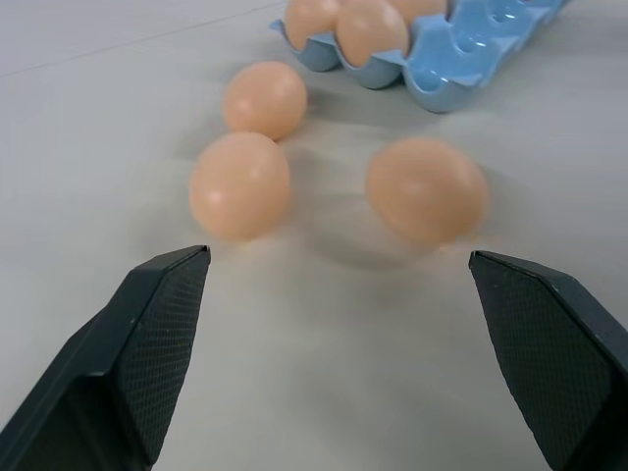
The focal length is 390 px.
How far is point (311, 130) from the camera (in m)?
0.216
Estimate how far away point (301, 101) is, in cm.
19.9
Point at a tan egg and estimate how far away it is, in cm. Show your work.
Location: (240, 177)
Edge pixels: (239, 132), (239, 239)
Size in pixels = 239 - 132 = 107 px
Actual size ≈ 4.6 cm
Depth = focal length * actual size / size in pixels = 390 * 4.6 / 107 = 16.8 cm
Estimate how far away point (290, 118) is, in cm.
19.9
